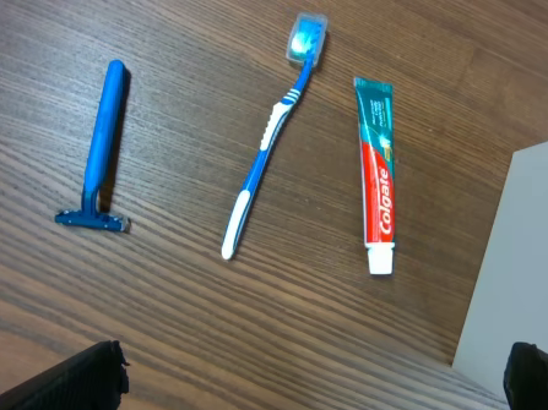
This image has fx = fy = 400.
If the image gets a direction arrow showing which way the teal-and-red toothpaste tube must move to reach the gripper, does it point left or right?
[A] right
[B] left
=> B
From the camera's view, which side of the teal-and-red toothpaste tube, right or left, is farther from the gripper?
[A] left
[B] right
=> B
